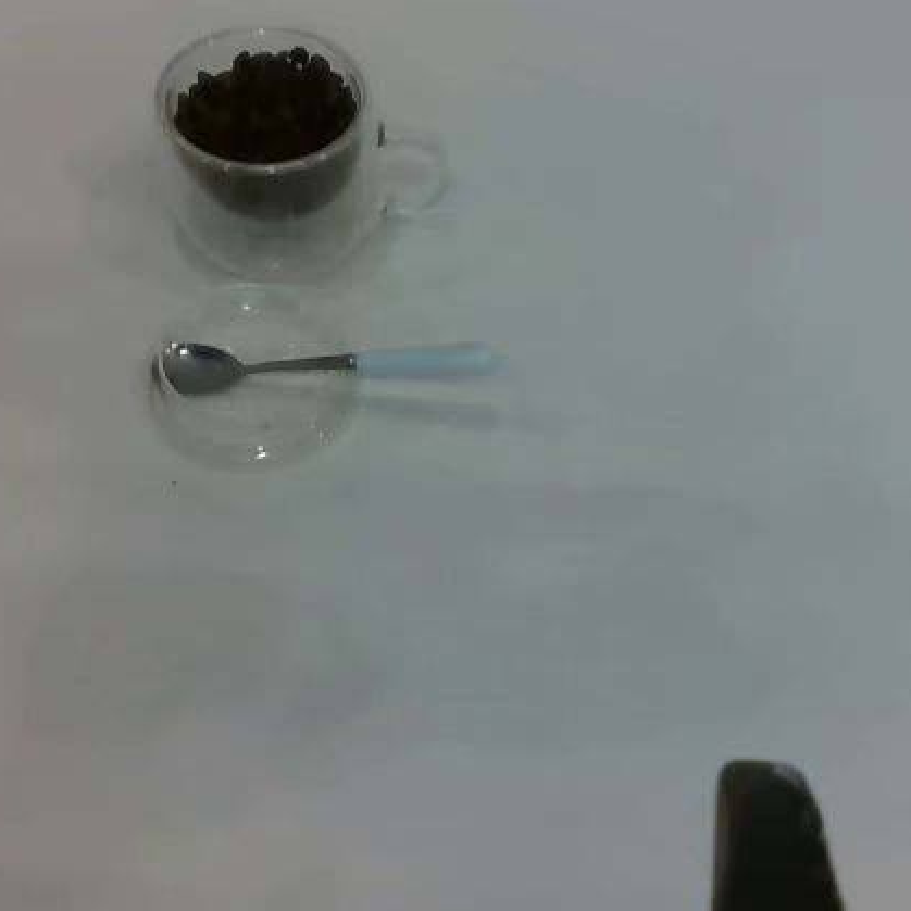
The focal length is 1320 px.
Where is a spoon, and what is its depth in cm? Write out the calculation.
Position in the image: (198, 370)
Endpoints: (161, 368), (494, 368)
Size in pixels = 494 − 161 = 333 px
True size ≈ 13.8 cm
Depth = focal length × true size / size in pixels = 1320 × 13.8 / 333 = 54.7 cm
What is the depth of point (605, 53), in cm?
66.9
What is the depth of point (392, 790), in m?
0.468
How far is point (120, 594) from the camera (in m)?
0.496
